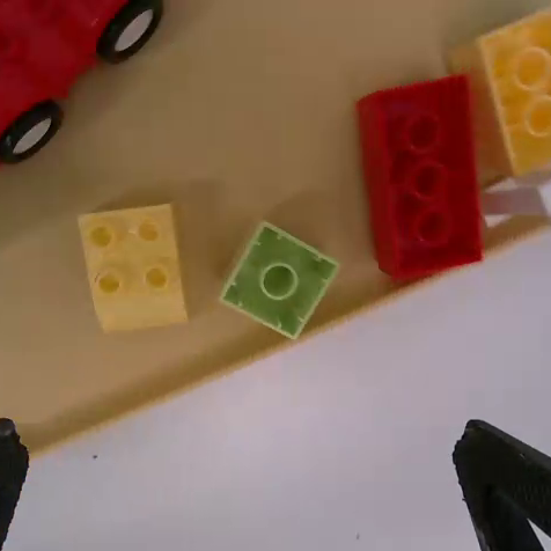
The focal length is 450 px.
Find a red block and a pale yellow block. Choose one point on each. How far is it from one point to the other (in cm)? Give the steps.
Red block: at (424, 178), depth: about 15.9 cm
Pale yellow block: at (133, 267), depth: about 16.2 cm
Offset in the image plane: about 10.8 cm
Depth offset = 16.2 - 15.9 = 0.3 cm
Total distance = sqrt(offset in the image plane^2 + depth offset^2) = sqrt(10.8^2 + 0.3^2) = 10.8 cm
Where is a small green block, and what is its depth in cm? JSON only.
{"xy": [278, 280], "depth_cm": 16.6}
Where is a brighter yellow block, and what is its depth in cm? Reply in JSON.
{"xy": [538, 87], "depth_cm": 15.2}
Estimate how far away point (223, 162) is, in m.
0.17
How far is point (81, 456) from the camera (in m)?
0.20
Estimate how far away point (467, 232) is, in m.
0.16
